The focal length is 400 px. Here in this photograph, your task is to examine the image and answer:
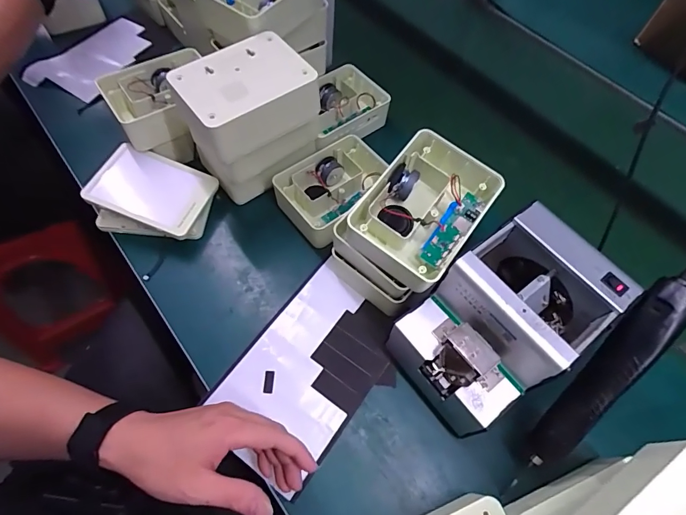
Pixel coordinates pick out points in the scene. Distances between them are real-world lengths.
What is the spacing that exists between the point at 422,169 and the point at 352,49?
0.507 m

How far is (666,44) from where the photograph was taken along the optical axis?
0.765 m

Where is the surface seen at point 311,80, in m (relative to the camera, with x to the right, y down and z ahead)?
(-0.034, -0.193, 0.438)

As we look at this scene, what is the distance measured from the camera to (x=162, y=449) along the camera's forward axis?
31.2 centimetres

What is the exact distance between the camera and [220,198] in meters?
0.554

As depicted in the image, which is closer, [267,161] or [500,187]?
[500,187]

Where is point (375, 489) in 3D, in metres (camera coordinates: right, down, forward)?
(0.032, 0.231, 0.400)

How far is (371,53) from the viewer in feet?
2.706

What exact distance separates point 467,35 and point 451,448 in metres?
0.905

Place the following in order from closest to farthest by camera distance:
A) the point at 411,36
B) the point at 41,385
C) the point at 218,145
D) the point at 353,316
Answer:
the point at 41,385 → the point at 218,145 → the point at 353,316 → the point at 411,36

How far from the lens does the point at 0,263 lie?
0.833 meters

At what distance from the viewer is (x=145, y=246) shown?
526mm

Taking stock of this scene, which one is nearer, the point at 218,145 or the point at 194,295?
the point at 218,145

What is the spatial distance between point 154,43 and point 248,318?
0.551 metres

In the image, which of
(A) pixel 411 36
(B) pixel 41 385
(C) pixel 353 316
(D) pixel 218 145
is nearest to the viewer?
(B) pixel 41 385

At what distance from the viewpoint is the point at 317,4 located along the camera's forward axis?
0.519m

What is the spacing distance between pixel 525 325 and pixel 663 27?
2.562 feet

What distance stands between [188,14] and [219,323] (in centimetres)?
54.3

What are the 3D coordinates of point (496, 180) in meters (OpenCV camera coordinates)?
(0.158, -0.079, 0.414)

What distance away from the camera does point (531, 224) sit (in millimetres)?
387

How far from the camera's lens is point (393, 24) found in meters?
0.780

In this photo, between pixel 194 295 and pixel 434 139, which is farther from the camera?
pixel 194 295

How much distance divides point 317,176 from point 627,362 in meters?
0.403
